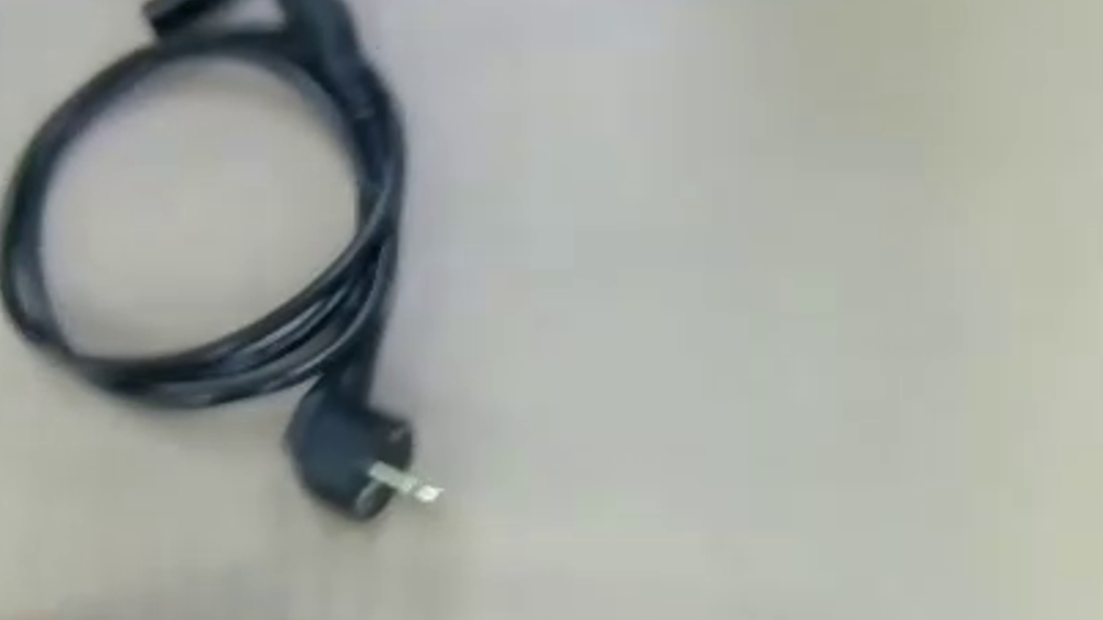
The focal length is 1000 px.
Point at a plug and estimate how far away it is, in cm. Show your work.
Pixel: (352, 451)
Edge pixels: (291, 425), (437, 501)
Size in pixels = √((437 - 291)² + (501 - 425)²) = 165 px
True size ≈ 5.6 cm
Distance = focal length · true size / size in pixels = 1000 · 5.6 / 165 = 33.9 cm
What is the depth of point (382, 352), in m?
0.338
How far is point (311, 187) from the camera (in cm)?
33.5
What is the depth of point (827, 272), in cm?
34.3
